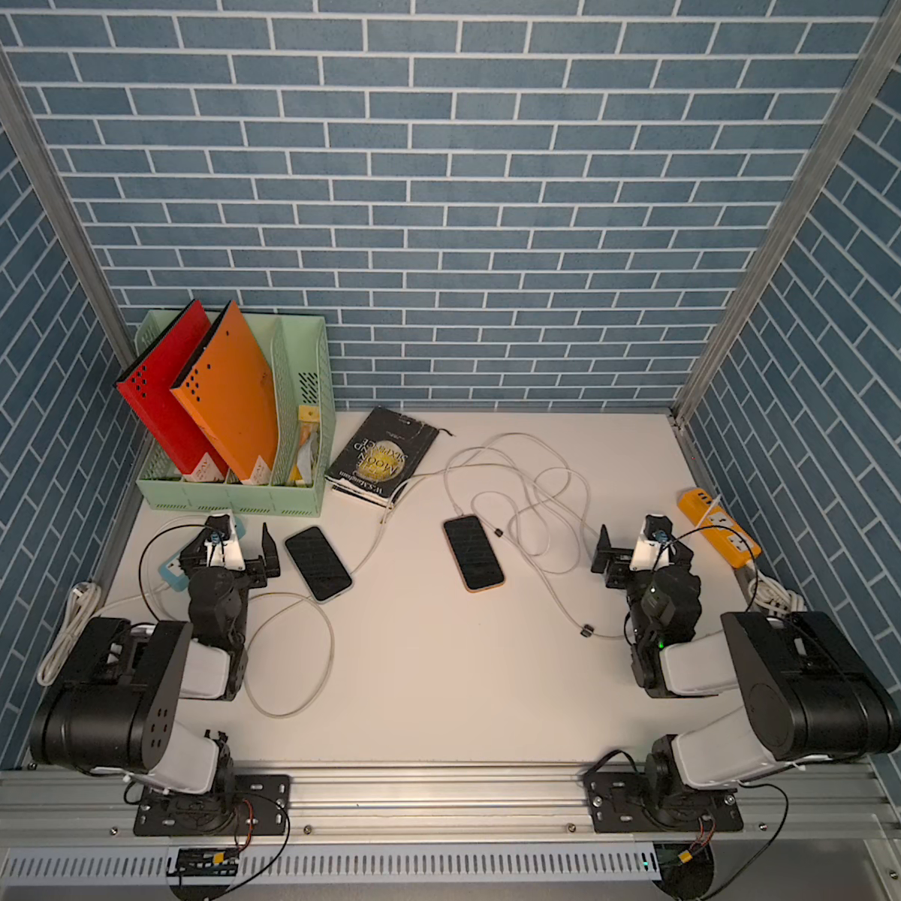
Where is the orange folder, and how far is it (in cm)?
(235, 370), 98.4 cm
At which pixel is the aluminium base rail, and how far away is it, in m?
(787, 806), 0.680 m
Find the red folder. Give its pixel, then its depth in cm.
(144, 387), 87.6 cm
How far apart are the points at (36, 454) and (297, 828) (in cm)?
67.0
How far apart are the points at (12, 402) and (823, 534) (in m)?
1.245
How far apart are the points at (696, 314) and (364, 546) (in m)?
0.785
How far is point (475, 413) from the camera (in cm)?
127.1
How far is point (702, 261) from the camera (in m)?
1.003
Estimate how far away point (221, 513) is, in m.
0.782
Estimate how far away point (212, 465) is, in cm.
104.5
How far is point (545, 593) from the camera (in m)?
0.962
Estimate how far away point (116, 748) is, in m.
0.436
